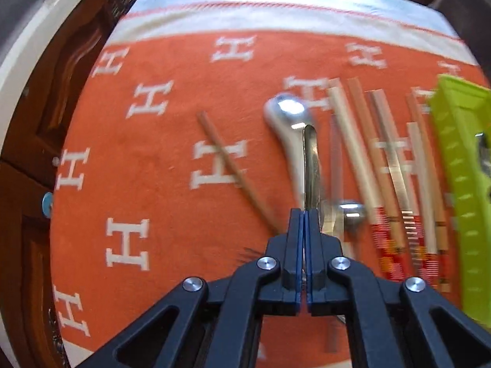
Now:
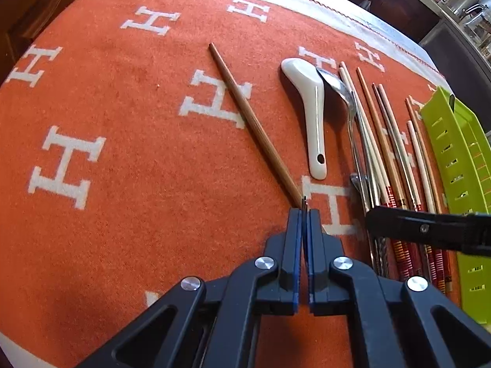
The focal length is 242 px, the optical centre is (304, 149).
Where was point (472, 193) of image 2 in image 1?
[474, 196]
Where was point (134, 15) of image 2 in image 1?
[134, 98]
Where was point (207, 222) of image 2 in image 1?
[227, 265]
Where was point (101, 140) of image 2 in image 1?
[145, 221]
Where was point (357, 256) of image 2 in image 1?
hidden
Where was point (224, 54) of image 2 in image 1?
[217, 117]
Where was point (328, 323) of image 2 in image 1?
[320, 324]
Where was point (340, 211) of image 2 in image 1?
hidden
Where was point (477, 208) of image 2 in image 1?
[477, 213]
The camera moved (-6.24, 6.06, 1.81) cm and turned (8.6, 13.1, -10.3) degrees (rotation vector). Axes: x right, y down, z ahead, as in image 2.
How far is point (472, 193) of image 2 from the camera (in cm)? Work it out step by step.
Match in image 1: (474, 196)
Lens distortion: too large to triangulate
Depth ≈ 20.2 cm
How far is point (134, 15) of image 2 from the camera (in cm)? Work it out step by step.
Match in image 1: (134, 98)
Lens distortion: too large to triangulate
Depth ≈ 15.6 cm
